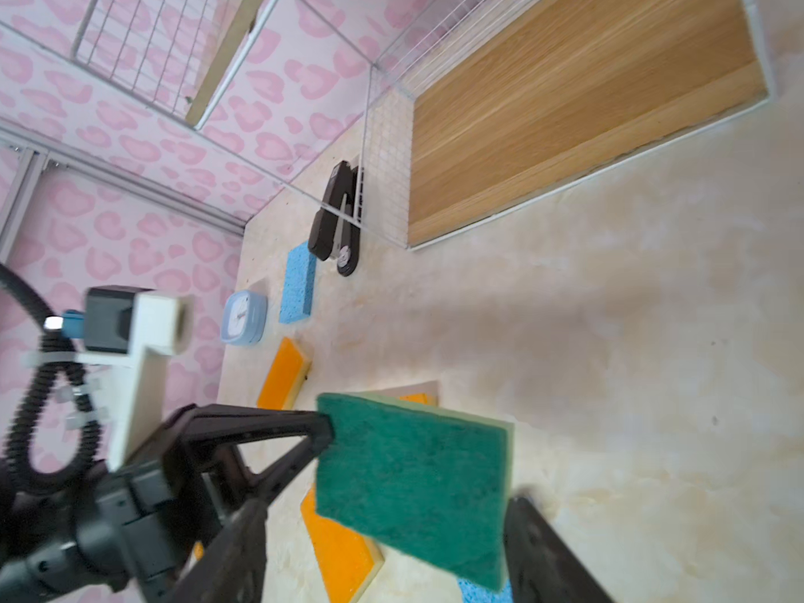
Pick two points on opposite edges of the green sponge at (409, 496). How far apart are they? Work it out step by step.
Physical size ≈ 7.2 cm
Edges: (398, 550), (428, 406)
Size in the image = √((428 - 398)² + (550 - 406)²) = 147 px
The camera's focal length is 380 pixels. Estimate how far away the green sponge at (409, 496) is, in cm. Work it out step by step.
Depth = focal length · physical size / size in the image = 380 · 7.2 / 147 = 18.6 cm
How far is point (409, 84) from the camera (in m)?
0.526
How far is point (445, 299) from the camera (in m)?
0.383
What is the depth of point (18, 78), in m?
0.617
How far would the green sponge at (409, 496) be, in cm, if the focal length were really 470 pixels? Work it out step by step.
Depth = focal length · physical size / size in the image = 470 · 7.2 / 147 = 23.0 cm
